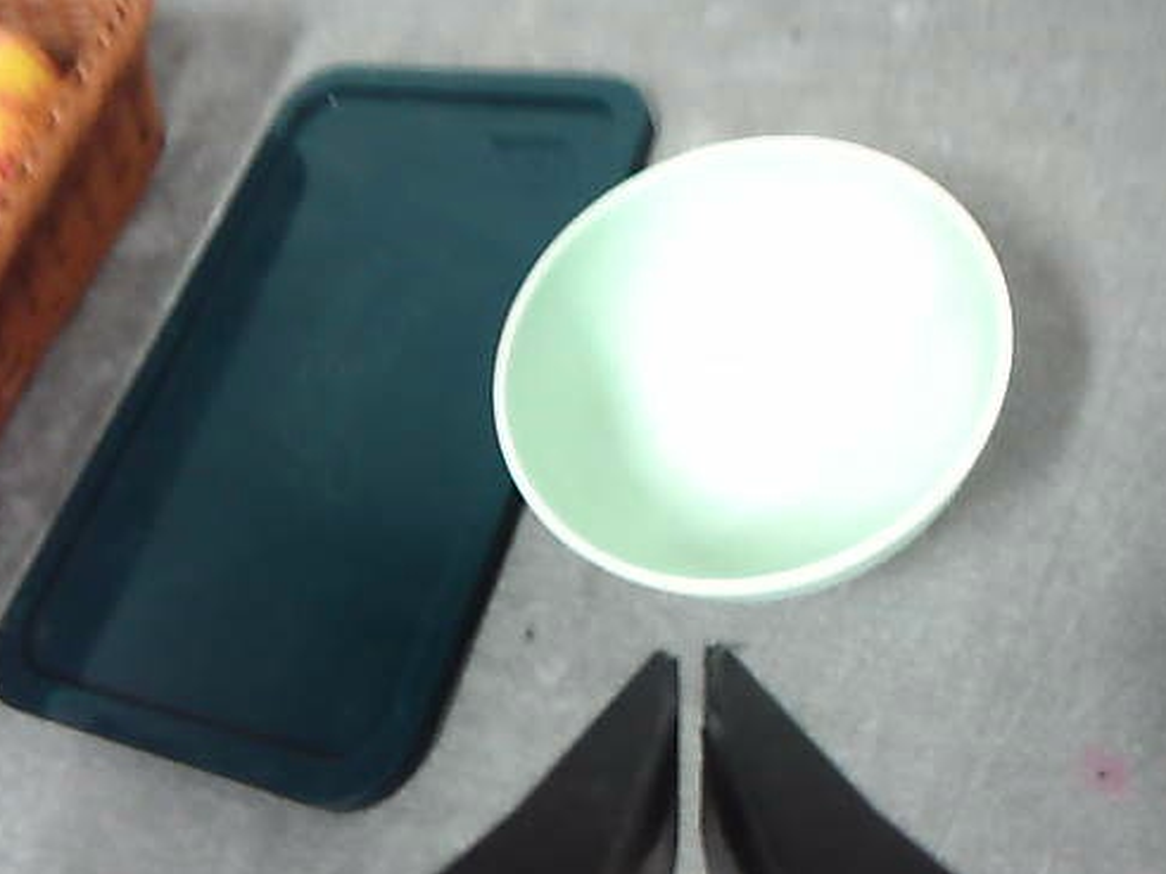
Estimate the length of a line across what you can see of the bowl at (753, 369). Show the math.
True size ≈ 13.4 cm
Edges: (497, 369), (1008, 369)
Apparent size = 1008 - 497 = 511 px
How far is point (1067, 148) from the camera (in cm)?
34.7
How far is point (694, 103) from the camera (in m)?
0.396
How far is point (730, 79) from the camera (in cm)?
39.7
